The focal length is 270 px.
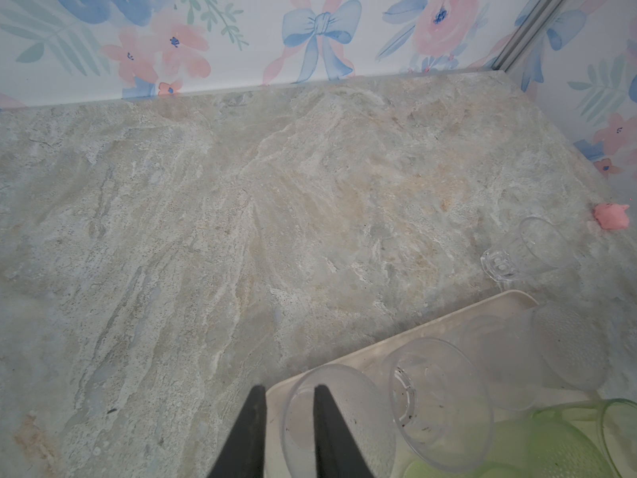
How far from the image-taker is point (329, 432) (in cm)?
7.0

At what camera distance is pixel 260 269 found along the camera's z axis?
1.057 ft

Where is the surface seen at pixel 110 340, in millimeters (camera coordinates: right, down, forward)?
(-210, 96, 249)

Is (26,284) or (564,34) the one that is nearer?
(26,284)

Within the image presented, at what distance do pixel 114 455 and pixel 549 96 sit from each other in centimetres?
96.2

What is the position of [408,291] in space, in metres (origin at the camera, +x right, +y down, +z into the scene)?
(0.115, 0.064, 0.358)

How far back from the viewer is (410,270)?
0.373 m

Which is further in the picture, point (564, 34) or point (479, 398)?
point (564, 34)

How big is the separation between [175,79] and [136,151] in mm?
152

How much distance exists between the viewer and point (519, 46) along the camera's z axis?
2.227 feet

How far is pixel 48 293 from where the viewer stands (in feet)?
0.831

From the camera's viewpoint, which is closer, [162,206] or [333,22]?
[162,206]

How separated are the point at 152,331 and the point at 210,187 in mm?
184

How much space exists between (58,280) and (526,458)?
1.492 feet

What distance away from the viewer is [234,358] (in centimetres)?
27.1

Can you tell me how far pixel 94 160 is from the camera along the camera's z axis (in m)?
0.333

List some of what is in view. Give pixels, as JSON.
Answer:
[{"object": "clear glass", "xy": [363, 413]}]

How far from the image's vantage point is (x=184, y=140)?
15.07 inches
